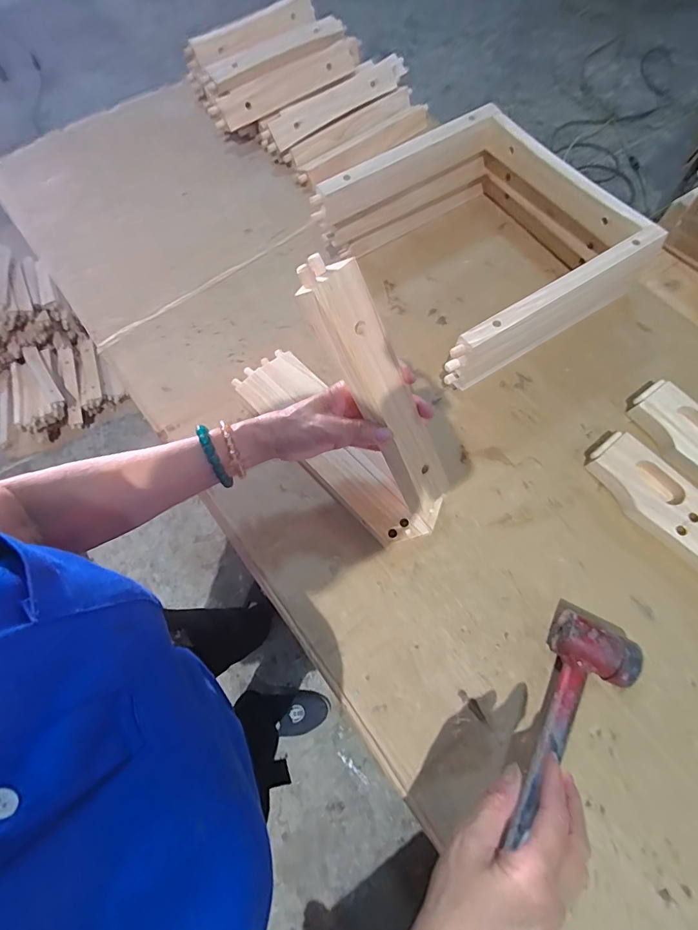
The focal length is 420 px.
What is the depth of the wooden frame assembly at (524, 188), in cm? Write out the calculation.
Edge pixels: (419, 136), (569, 329)
Actual size ≈ 31.4 cm
Apparent size = √((569 − 419)² + (329 − 136)²) = 244 px
Depth = focal length × actual size / apparent size = 420 × 31.4 / 244 = 54.0 cm
